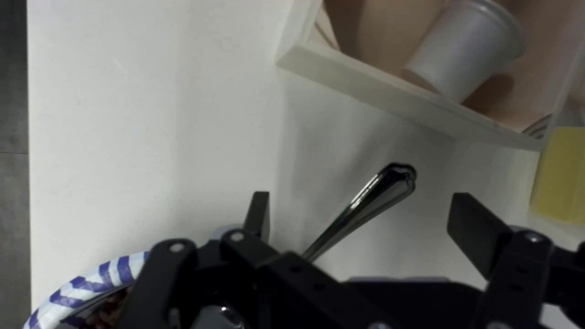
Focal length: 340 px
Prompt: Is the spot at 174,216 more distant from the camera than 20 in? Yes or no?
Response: no

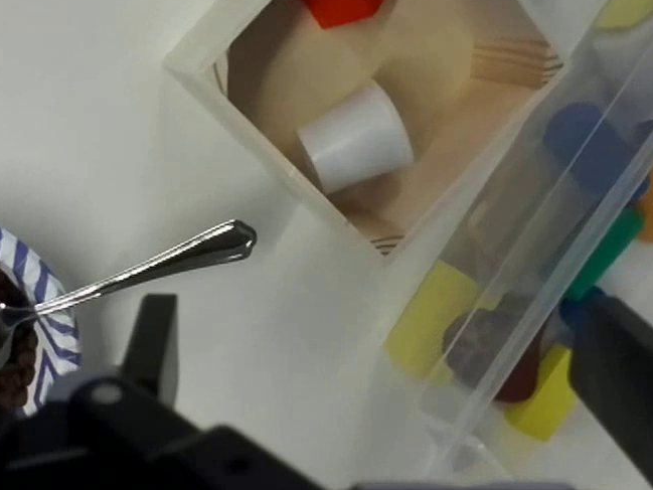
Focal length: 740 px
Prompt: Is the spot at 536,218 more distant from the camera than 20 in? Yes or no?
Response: no

